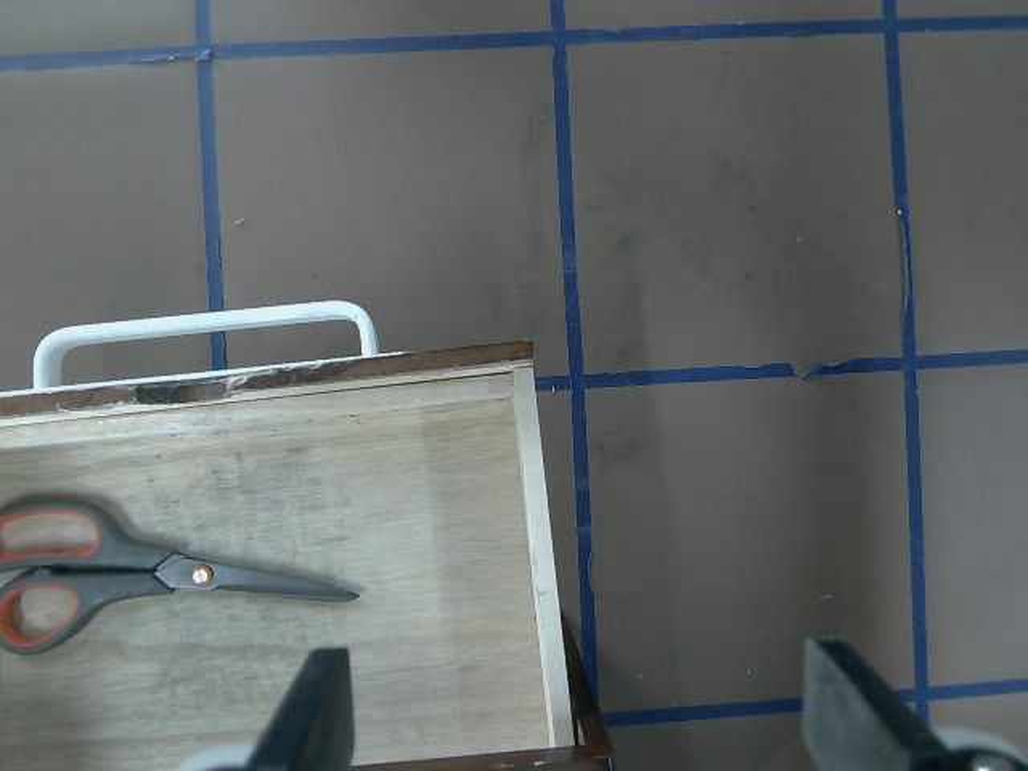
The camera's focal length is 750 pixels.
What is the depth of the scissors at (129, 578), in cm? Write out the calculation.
Real size ≈ 14.8 cm
Edges: (15, 578), (307, 578)
Size in pixels = 307 - 15 = 292 px
Distance from the camera = focal length * real size / size in pixels = 750 * 14.8 / 292 = 38.0 cm
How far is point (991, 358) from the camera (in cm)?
52.9
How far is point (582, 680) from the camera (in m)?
0.392
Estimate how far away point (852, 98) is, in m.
0.521
